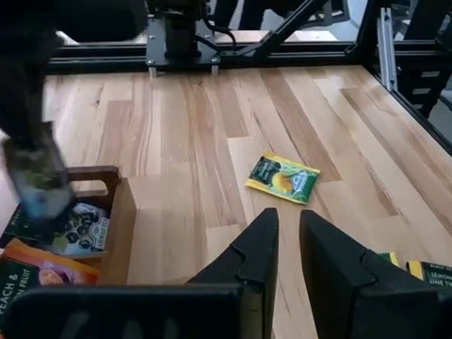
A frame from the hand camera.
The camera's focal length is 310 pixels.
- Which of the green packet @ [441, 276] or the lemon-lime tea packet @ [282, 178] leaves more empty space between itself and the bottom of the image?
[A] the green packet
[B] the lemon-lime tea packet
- B
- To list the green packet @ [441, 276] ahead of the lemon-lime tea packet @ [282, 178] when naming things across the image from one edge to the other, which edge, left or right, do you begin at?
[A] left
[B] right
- B
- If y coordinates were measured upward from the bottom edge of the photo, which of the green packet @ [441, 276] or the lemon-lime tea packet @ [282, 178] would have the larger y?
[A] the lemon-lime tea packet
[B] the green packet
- A
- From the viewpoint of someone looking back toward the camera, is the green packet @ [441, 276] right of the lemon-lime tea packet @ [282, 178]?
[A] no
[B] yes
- A
